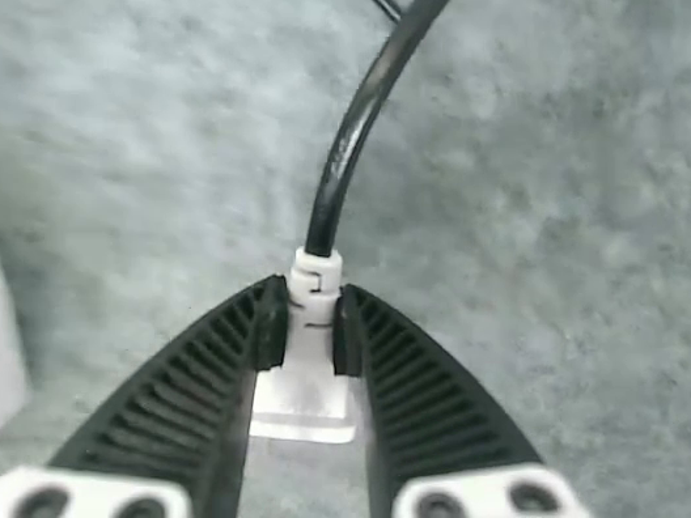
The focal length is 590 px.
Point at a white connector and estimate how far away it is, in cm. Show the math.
Position in the image: (301, 400)
Edges: (301, 439), (319, 257)
Size in pixels = sqrt((319 - 301)**2 + (439 - 257)**2) = 183 px
True size ~ 4.0 cm
Depth = focal length * true size / size in pixels = 590 * 4.0 / 183 = 12.9 cm
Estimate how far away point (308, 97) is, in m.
0.145
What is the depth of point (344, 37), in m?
0.143
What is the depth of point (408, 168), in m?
0.147
